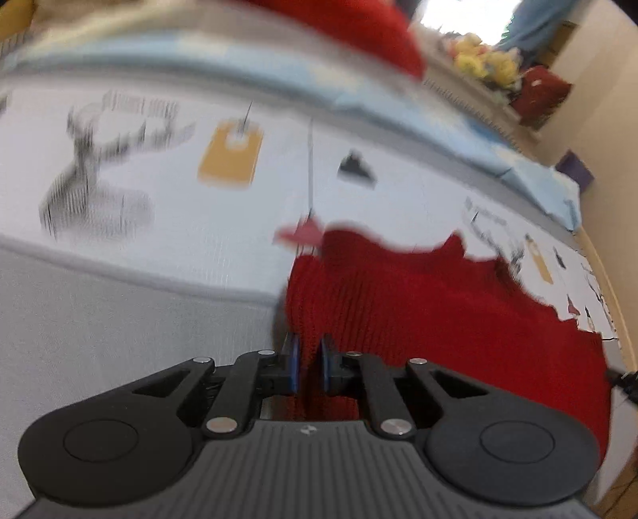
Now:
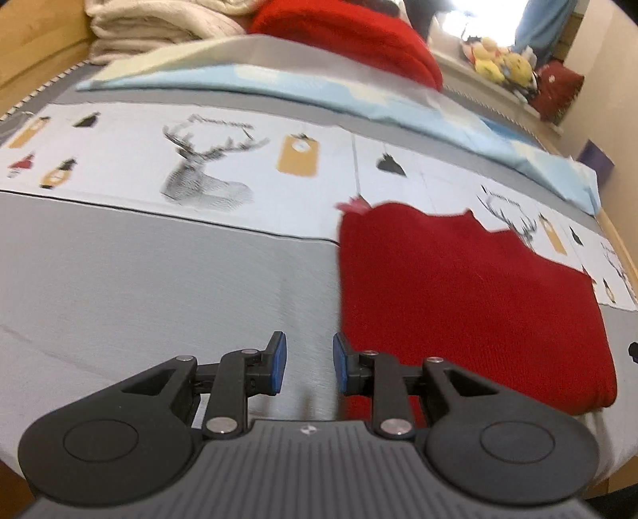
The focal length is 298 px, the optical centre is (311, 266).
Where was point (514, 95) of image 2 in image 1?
[494, 95]
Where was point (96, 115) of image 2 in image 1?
[7, 96]
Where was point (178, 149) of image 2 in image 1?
[77, 140]
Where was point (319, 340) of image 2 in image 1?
hidden
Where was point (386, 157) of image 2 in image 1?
[353, 154]
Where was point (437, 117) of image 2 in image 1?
[415, 110]
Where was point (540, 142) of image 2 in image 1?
[518, 147]
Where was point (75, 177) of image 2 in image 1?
out of view
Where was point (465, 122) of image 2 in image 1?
[445, 119]
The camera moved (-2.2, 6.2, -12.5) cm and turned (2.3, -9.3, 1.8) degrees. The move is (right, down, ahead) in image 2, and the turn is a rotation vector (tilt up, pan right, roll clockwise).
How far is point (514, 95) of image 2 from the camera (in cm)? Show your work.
Same point in image 1: (494, 95)
Lens distortion: too large to triangulate
Depth ~ 106.4 cm
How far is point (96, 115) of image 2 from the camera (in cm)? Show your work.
Same point in image 1: (7, 96)
Lens distortion: too large to triangulate
Depth ~ 44.5 cm
